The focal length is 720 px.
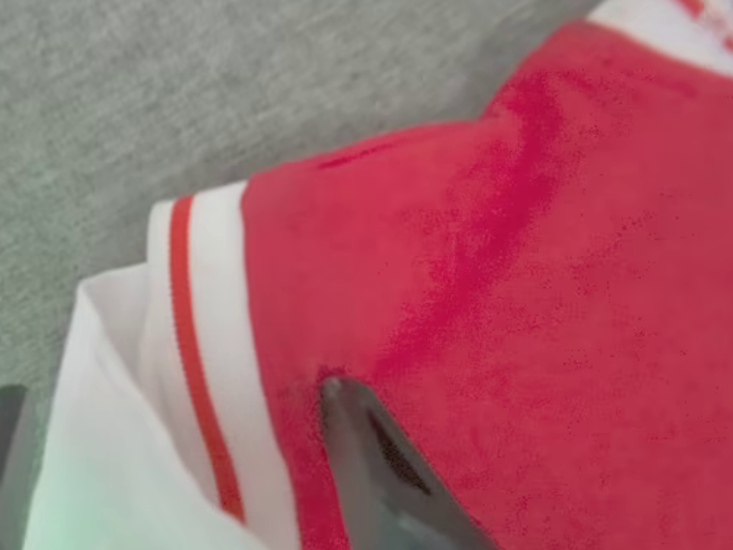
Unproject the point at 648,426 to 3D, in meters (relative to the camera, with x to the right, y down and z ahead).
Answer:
(0.042, 0.024, 0.124)

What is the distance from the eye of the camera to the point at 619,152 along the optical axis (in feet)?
0.421

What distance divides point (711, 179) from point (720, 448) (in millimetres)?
42

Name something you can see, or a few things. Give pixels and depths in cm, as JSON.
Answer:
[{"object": "garment", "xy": [714, 372], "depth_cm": 12.7}]

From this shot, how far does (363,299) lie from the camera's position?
0.369ft

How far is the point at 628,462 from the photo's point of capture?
0.403 ft

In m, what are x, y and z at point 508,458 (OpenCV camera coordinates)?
(0.021, 0.029, 0.120)

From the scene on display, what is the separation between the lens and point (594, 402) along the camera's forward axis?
0.405ft

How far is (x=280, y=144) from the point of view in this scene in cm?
12.7

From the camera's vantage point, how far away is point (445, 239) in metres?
0.117

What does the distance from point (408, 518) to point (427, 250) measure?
0.154ft

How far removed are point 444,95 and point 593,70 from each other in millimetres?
23

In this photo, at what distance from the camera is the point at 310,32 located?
13.0 centimetres

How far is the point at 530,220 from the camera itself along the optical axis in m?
0.125

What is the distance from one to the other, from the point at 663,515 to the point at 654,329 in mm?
28
